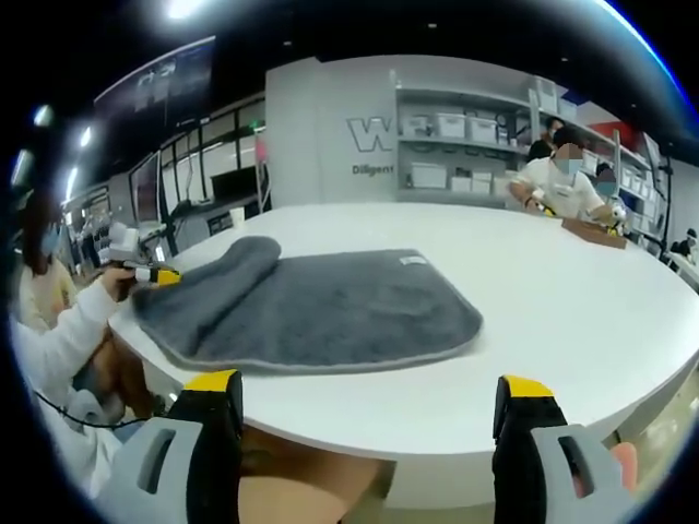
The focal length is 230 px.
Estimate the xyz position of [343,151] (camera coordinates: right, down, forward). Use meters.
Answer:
(-0.231, -1.515, 2.598)

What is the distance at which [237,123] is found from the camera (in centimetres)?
289.3

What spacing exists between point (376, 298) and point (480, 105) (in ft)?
9.405

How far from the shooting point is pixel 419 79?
6.683 ft

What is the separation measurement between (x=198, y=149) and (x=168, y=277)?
15.233ft

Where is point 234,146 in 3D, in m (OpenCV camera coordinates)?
(-2.188, -2.157, 3.090)

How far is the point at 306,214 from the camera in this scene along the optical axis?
3.411ft

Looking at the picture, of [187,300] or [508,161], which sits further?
[508,161]

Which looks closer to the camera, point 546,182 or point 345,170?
point 546,182

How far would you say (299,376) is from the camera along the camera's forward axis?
0.225 metres

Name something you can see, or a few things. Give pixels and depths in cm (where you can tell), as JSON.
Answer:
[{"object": "desk", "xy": [568, 295]}, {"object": "dark grey towel", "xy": [317, 306], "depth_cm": 33.5}]

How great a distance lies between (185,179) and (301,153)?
10.137ft

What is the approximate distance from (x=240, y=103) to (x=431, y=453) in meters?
4.227

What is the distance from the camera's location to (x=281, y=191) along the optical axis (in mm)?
2768

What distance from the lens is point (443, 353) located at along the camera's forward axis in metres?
0.238

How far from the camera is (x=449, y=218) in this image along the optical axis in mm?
854

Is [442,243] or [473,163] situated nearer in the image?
[442,243]

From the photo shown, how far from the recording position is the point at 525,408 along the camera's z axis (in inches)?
2.71
